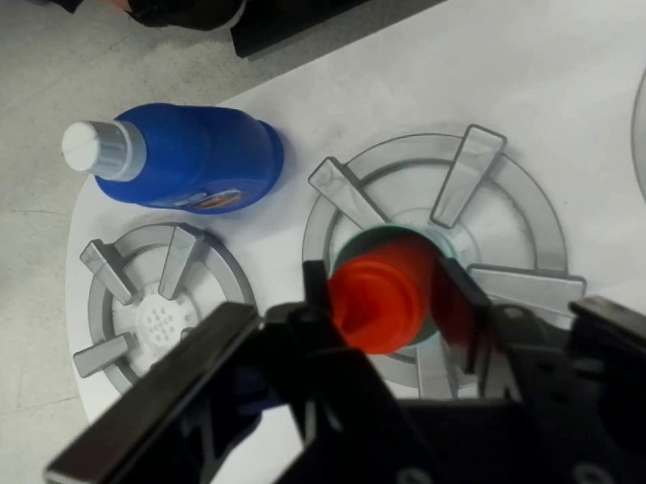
Operator: Now find how far the surface at [68, 55] is from the bottle at [374, 310]. Use centimeters. Roughly is fine.
Robot: 97
Operator: I'd like to know how much farther the surface at [130, 30] is than the bottle at [374, 310] from where the camera is. Use centimeters. Roughly is fine.
Robot: 70
Operator: Tell me the distance from the viewpoint to the surface at [119, 38]. Use centimeters. Roughly is fine.
Robot: 87
Operator: Quick one: the surface at [154, 165] or the surface at [424, 37], which is farther out from the camera?
Robot: surface at [424, 37]
Operator: Tell me how far into the scene the surface at [68, 55] sits, measured from the camera. Use centimeters. Roughly is fine.
Robot: 91
Operator: Find the distance between the surface at [154, 165] and the surface at [130, 30]. Use centimeters. Roughly is fine.
Robot: 79
Operator: Looking at this photo, what's the depth of the surface at [605, 117] in centimeters? Roughly is fine.
Robot: 24
Operator: Is the surface at [41, 270] in excess of 60 cm from the lens? Write 1 for yes and 0 for no.
Robot: 1
